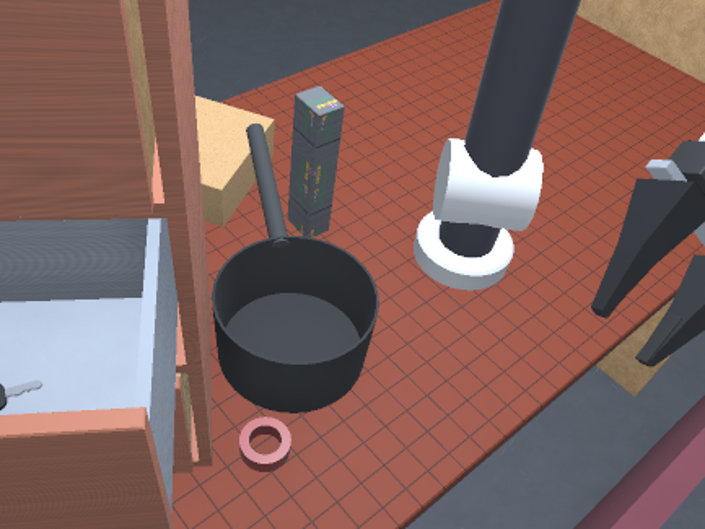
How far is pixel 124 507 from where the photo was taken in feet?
1.16

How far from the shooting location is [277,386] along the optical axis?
63.8 cm

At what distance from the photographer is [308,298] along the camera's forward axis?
78.0 cm

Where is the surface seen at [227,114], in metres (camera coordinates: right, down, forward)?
(-0.173, -0.205, 0.906)

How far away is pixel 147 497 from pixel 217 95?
216.6cm

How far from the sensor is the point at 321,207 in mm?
824

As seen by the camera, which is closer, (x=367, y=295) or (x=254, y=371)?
(x=254, y=371)

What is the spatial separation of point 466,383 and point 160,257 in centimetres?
42.6

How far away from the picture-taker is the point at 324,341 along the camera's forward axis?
0.74m

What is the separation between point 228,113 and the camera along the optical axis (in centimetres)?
90.9

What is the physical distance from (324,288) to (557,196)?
408 millimetres

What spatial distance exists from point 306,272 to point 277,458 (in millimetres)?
225

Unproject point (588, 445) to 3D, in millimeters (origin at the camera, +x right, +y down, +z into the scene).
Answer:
(561, 431, 1565)

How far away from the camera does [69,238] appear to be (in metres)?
0.47

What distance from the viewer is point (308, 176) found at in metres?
0.78

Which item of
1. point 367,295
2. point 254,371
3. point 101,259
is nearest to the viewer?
point 101,259
